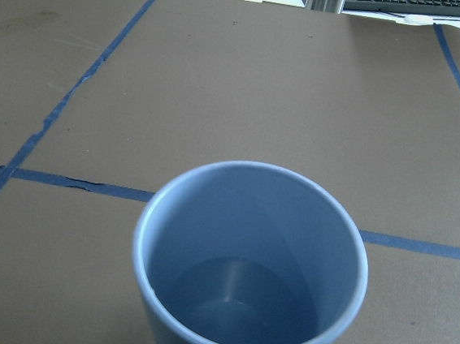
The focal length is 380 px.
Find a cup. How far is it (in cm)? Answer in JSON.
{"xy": [249, 257], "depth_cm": 19.0}
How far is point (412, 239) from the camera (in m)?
0.269
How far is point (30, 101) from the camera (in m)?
0.347
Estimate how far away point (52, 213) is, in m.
0.260
